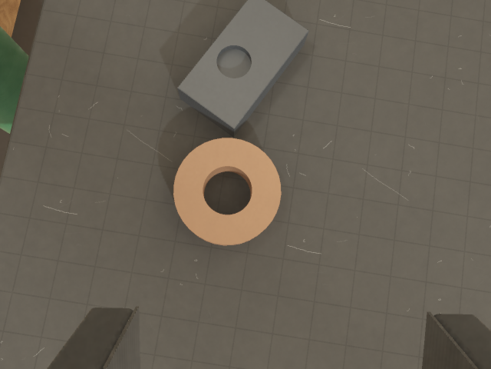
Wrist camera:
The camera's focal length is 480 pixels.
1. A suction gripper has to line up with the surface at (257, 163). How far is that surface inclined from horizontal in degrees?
0
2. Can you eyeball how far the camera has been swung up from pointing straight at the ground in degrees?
9
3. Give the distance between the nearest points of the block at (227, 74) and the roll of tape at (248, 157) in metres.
0.006
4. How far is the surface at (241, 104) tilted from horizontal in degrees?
0
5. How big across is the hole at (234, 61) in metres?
0.023
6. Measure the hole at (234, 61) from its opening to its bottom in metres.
0.006
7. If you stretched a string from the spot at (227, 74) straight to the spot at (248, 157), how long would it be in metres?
0.060
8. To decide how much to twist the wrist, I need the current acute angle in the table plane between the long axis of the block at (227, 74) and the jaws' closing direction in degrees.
55
